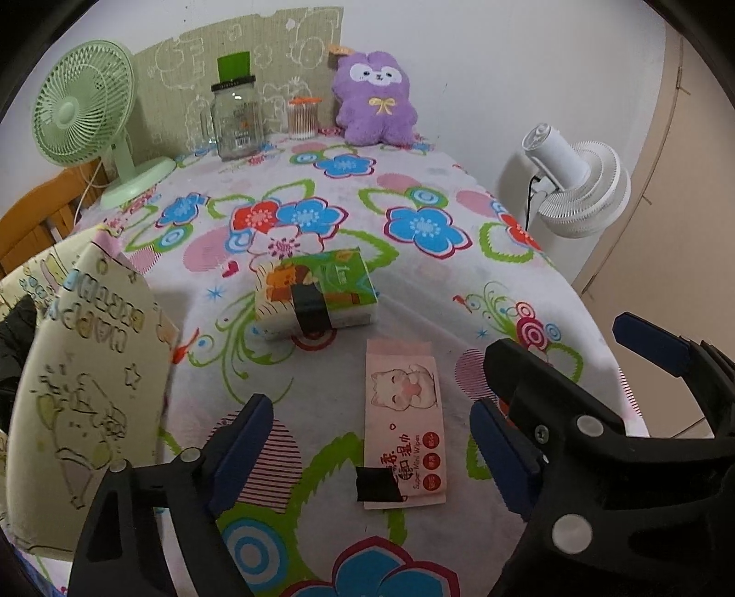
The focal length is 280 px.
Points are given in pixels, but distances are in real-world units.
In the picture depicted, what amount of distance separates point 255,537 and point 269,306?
0.127 meters

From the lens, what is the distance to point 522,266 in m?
0.229

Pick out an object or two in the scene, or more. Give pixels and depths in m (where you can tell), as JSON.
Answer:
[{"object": "green tabletop fan", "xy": [87, 119]}, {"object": "purple plush toy", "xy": [374, 98], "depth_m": 0.351}, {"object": "glass jar", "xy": [235, 121]}, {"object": "desk", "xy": [460, 284], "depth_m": 0.208}, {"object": "pink wipes pack", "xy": [404, 425], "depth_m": 0.133}]

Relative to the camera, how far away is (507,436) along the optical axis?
0.232ft

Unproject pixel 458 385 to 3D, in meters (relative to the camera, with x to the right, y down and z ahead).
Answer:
(0.051, 0.037, 0.157)

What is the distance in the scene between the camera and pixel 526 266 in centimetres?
23.0

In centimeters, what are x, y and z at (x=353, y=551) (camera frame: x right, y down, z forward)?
(-0.8, 10.8, 10.0)

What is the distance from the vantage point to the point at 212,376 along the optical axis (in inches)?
5.93

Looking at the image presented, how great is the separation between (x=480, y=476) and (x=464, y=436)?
2.5cm

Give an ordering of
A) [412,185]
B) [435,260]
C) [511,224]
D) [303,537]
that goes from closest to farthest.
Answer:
[303,537] < [435,260] < [511,224] < [412,185]

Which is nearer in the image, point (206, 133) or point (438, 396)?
point (438, 396)

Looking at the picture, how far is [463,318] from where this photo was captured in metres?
0.188

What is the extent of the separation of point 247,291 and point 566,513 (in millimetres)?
211

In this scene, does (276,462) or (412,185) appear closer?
(276,462)

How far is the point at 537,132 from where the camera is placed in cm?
44.2

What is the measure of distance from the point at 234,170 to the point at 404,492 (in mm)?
432

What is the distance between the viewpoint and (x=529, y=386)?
68mm

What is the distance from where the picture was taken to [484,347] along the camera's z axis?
0.569ft
